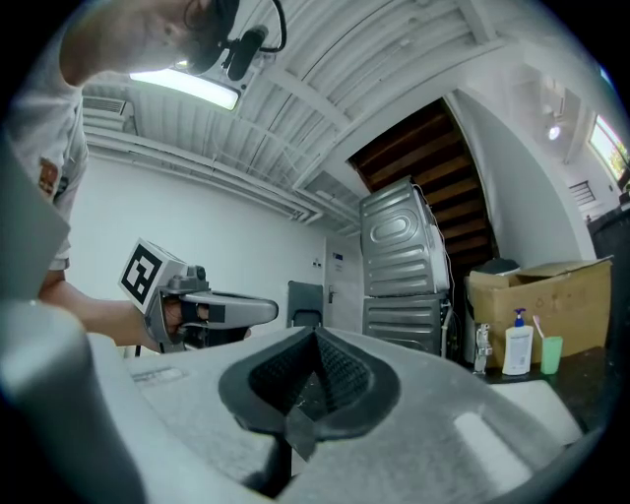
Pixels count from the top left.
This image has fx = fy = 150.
Input: Give the depth of the spot at pixel (433,219) relative to the camera. I need it in m.
Output: around 1.1 meters
Input: How far is the spot at pixel (249,179) from me, looking through this camera, in m?
Output: around 1.9 meters
Input: The spot at pixel (432,181) and the spot at pixel (386,195): which one is nearer to the camera?
Output: the spot at pixel (386,195)
Input: closer one? the spot at pixel (267,222) / the spot at pixel (224,140)
Output: the spot at pixel (224,140)
Input: Need depth of the spot at pixel (434,207) from the camera. I need it in m.
Output: around 1.7 meters
